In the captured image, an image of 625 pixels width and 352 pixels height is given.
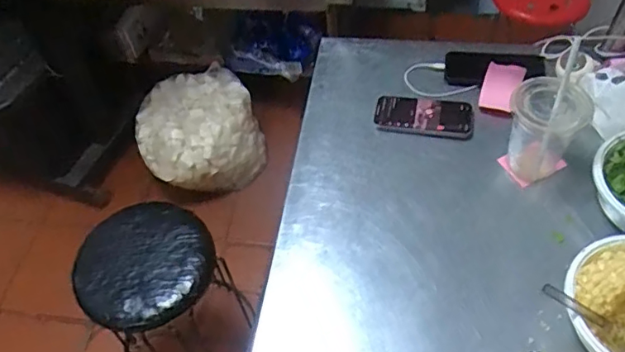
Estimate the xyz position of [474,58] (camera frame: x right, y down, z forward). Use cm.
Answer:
(28.0, -20.3, 93.8)

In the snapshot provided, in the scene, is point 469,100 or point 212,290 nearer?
point 469,100

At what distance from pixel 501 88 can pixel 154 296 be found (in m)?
0.744

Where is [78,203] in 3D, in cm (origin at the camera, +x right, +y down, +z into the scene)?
(-74.7, 8.8, 173.3)

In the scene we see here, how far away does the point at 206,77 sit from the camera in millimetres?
1901

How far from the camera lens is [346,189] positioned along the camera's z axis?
787 millimetres

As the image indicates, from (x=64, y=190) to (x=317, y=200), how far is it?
1251mm

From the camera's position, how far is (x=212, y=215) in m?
1.775

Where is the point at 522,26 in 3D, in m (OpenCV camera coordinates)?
(0.712, -0.507, 1.847)

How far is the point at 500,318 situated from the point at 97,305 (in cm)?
75.1

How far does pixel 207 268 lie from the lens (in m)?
1.100

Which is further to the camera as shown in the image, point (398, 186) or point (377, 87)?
point (377, 87)

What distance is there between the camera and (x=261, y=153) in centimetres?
191.2

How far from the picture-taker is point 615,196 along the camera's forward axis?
699mm

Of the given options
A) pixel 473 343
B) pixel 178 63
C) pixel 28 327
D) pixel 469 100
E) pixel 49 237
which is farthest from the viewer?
pixel 178 63

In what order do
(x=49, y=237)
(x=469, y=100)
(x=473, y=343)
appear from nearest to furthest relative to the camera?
(x=473, y=343) → (x=469, y=100) → (x=49, y=237)

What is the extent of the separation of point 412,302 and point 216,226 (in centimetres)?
114.1

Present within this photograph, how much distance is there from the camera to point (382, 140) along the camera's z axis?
845 millimetres

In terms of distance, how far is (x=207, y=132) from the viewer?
1721mm

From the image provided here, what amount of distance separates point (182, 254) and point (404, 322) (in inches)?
23.58

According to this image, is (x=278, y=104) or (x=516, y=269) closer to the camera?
(x=516, y=269)

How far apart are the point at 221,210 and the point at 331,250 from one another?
1133 millimetres

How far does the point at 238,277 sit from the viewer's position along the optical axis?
5.647 ft
